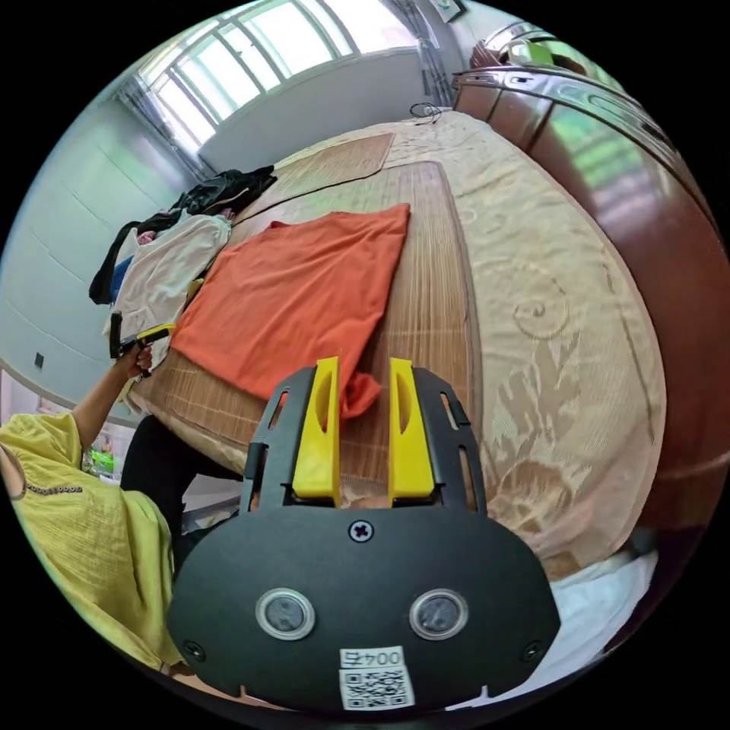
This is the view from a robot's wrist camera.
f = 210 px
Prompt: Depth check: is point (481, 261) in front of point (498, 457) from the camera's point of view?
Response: nope

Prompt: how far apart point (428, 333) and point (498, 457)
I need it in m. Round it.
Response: 0.16

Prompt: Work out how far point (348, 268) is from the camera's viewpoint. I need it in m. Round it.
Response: 0.33

